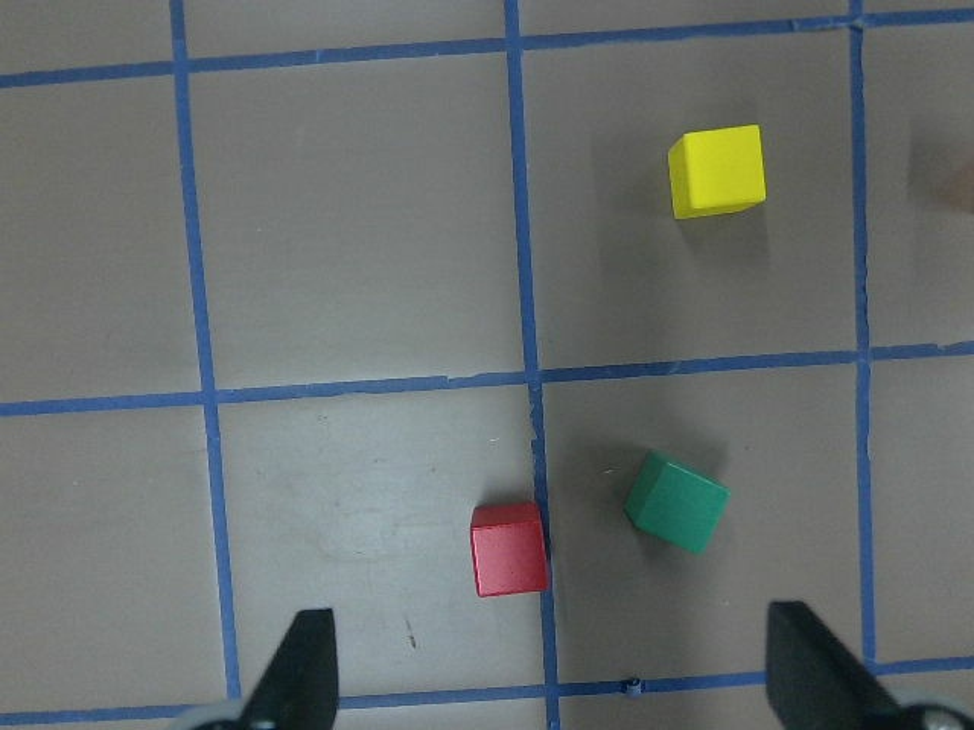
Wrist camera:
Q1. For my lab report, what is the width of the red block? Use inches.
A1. 1.9

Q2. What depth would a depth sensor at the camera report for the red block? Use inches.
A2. 18.6

